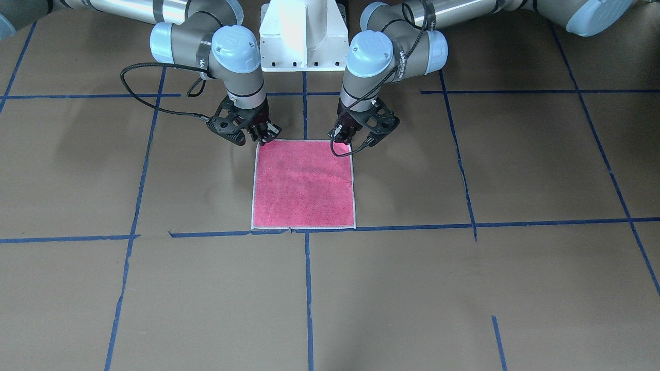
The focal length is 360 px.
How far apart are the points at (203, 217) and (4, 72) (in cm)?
71.3
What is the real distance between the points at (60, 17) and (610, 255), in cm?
162.8
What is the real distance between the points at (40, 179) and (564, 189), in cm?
128.8
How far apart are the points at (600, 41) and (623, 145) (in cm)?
38.6
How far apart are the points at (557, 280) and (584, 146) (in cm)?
39.5
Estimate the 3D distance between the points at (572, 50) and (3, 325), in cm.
162.5
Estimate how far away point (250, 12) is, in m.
1.12
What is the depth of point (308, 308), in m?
0.76
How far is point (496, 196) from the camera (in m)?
0.89
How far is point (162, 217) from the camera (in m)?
0.83
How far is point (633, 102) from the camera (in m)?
1.03
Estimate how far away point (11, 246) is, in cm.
78.5
